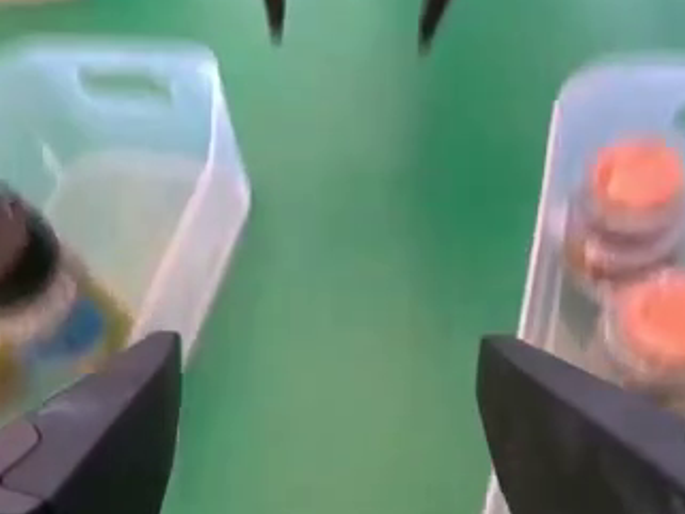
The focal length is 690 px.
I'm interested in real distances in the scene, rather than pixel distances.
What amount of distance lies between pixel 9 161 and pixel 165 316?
0.472 ft

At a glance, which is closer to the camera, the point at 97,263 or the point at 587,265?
the point at 587,265

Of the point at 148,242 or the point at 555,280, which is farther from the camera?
the point at 148,242

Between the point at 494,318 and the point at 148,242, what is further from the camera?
the point at 148,242

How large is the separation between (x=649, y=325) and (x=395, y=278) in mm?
114

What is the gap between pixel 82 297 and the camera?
263 mm

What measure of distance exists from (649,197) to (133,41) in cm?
32.5

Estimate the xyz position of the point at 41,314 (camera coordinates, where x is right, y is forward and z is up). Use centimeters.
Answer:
(-11.4, 25.1, -2.2)

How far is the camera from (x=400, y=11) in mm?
405

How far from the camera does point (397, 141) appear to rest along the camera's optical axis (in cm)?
35.6

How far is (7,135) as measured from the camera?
1.143ft

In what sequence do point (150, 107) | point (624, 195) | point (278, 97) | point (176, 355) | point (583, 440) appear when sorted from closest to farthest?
point (583, 440) < point (176, 355) < point (624, 195) < point (150, 107) < point (278, 97)

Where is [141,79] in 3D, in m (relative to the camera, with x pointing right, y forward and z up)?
(-0.098, 0.326, 0.086)

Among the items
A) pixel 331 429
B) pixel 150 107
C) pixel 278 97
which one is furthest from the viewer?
pixel 278 97

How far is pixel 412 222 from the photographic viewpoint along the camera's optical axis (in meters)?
0.330

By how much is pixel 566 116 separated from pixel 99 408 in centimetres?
22.9

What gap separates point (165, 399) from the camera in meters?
0.093

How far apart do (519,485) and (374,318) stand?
21.9 cm

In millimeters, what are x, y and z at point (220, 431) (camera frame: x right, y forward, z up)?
(-53, 292, -75)

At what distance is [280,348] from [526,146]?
0.152 m

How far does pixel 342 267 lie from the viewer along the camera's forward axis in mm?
324

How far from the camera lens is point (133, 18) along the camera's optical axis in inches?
17.54

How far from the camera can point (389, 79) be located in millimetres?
379
